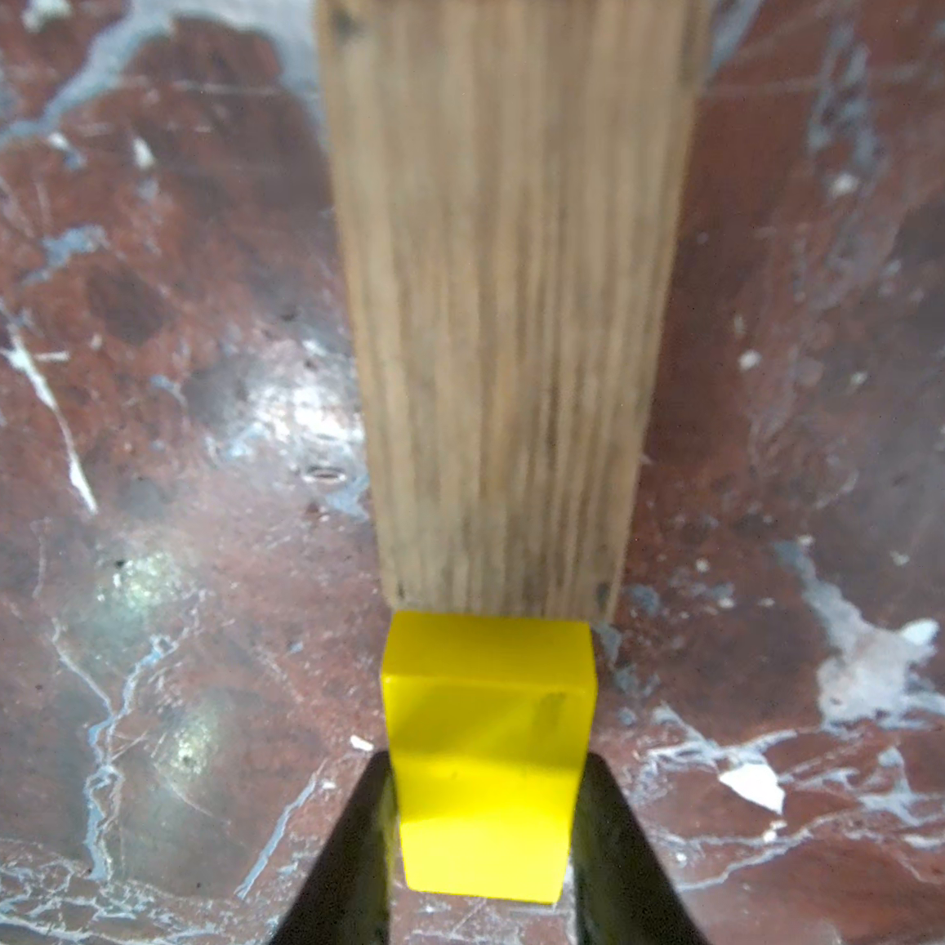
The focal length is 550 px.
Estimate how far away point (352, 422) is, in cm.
7.5
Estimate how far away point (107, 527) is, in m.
0.088
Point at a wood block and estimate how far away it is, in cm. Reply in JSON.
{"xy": [509, 101], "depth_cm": 4.3}
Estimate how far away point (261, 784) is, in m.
0.122
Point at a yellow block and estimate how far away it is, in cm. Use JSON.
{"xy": [487, 684], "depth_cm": 7.7}
